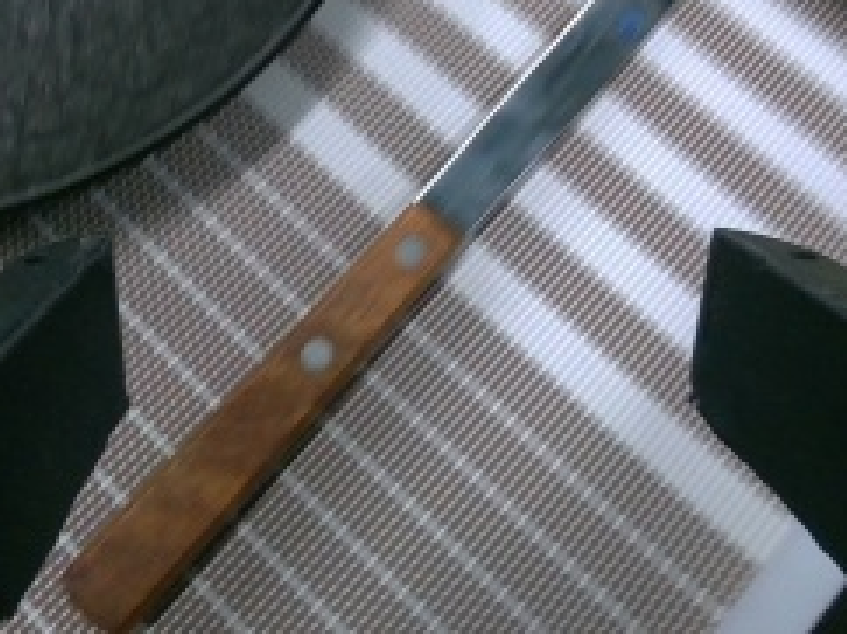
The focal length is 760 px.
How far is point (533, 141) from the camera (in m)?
0.171
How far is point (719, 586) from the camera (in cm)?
15.0
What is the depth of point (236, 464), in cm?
14.6
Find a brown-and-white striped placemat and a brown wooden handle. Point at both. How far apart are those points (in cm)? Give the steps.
Brown-and-white striped placemat: at (516, 499), depth ≈ 15.5 cm
Brown wooden handle: at (141, 555), depth ≈ 14.3 cm
Offset in the image plane ≈ 7.4 cm
Depth offset = 15.5 - 14.3 = 1.2 cm
Straight-line distance = sqrt(offset in the image plane^2 + depth offset^2) = sqrt(7.4^2 + 1.2^2) = 7.5 cm
